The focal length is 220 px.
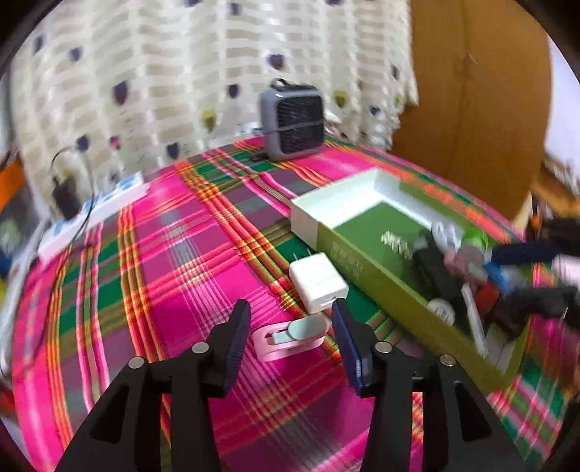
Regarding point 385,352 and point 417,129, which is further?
point 417,129

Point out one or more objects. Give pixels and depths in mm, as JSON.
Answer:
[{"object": "white charger cube", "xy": [317, 281], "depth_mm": 160}, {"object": "green box", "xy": [308, 218], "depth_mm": 190}, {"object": "pink clip", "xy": [290, 340], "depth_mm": 130}]

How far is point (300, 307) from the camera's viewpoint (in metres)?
0.17

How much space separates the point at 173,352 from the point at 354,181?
0.822ft

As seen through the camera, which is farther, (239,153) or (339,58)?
(339,58)

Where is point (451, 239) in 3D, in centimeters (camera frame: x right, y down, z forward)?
(16.4, -0.8, 18.4)

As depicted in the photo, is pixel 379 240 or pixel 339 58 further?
pixel 339 58

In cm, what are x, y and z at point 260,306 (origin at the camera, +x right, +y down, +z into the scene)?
(-2.2, 4.6, 16.9)

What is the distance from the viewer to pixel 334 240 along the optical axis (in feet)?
0.57

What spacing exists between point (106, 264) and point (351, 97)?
2.850ft

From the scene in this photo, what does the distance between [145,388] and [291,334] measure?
0.09 meters

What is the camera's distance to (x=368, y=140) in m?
0.89

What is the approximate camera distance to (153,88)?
36.1cm

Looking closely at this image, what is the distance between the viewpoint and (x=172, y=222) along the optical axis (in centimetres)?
25.4

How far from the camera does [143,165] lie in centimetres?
46.1

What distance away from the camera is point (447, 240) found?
0.18 m

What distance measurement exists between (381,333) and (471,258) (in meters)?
0.12

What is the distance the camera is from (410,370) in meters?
0.06
